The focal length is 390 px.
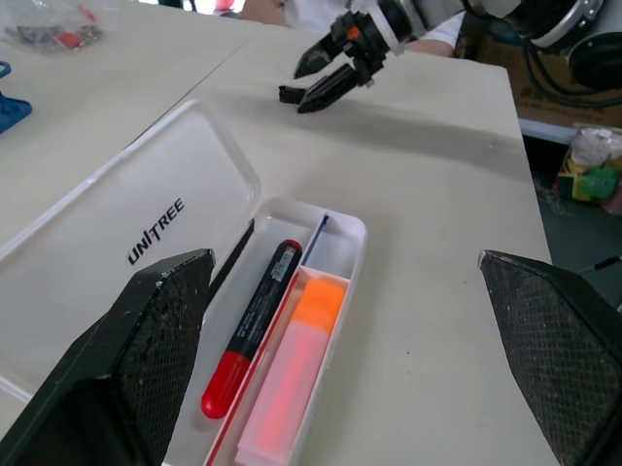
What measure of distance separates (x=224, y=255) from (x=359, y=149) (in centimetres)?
19.8

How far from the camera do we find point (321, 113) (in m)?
0.444

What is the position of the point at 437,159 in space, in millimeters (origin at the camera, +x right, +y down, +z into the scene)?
(131, -78, 399)

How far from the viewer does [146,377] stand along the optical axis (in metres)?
0.065

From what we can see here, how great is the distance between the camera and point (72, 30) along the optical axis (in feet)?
1.708

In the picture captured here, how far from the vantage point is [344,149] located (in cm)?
39.4

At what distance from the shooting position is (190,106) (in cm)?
25.3

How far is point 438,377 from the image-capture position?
0.763 ft

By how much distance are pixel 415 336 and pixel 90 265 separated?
7.65 inches

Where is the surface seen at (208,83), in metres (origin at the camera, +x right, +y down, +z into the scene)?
(-0.127, -0.187, 0.475)

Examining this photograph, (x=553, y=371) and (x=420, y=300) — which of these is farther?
(x=420, y=300)

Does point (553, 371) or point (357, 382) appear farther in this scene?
point (357, 382)

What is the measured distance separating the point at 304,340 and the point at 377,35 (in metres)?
0.296

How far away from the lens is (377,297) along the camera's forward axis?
27.0cm

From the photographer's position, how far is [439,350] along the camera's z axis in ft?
0.805

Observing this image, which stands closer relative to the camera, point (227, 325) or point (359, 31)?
point (227, 325)

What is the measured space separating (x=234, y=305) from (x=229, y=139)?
0.402 feet

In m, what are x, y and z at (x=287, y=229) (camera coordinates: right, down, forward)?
(-0.019, -0.004, 0.305)

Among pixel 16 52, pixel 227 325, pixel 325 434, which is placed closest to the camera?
pixel 325 434

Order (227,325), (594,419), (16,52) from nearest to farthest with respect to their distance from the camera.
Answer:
(594,419) → (227,325) → (16,52)

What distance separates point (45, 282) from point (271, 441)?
0.129 m

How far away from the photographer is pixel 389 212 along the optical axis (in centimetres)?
33.3

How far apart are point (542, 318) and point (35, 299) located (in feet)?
0.618
